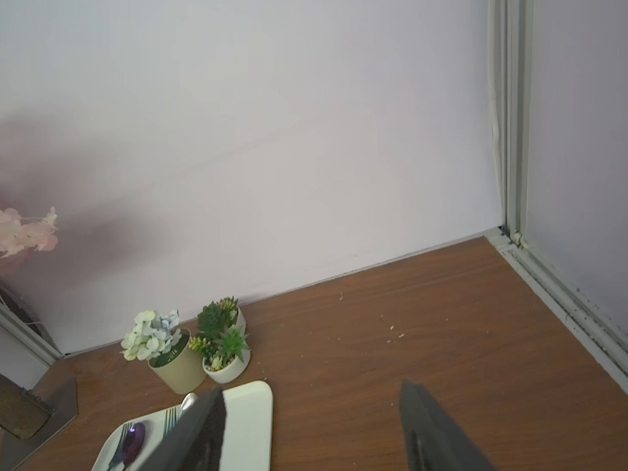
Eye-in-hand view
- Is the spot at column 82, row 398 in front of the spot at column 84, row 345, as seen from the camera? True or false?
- True.
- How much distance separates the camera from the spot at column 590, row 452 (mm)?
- 282 millimetres.
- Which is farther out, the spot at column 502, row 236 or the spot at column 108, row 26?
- The spot at column 502, row 236.
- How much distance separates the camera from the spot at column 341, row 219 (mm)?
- 590 millimetres.
